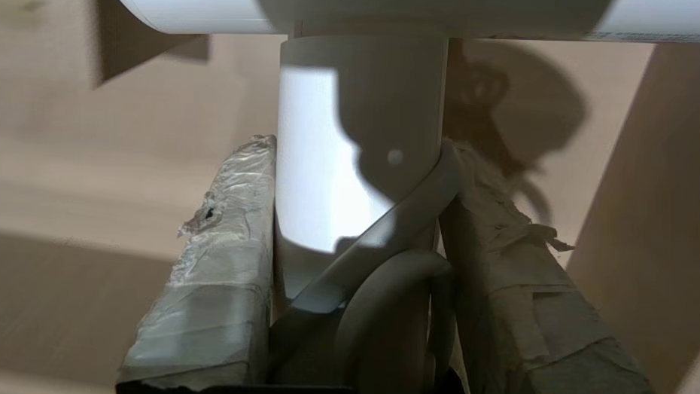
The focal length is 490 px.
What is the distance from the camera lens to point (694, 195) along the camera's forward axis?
0.218m

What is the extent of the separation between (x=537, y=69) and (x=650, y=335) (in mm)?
147

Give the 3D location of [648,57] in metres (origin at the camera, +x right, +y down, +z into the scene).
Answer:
(0.159, -0.075, 0.269)

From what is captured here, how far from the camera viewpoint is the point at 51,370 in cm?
25.2

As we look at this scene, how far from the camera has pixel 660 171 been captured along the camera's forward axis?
24.2 centimetres

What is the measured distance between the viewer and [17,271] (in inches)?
12.25

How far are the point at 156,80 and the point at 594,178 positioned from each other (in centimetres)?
27.5

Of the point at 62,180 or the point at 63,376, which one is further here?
the point at 62,180

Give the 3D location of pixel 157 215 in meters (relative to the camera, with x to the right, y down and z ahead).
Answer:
(-0.138, 0.013, 0.337)

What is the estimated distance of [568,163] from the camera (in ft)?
0.987

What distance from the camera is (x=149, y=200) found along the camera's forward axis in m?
0.332

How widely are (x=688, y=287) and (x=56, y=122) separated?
14.40 inches

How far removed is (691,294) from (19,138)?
15.56 inches

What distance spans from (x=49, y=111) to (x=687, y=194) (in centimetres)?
36.4

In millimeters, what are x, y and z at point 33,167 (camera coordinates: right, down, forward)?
(-225, -21, 327)

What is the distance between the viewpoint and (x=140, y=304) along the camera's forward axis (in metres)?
0.302

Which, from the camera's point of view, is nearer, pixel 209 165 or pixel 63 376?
pixel 63 376

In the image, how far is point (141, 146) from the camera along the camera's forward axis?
31.5 cm

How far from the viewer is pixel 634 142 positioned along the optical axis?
26.8 centimetres

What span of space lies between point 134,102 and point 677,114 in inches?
11.82
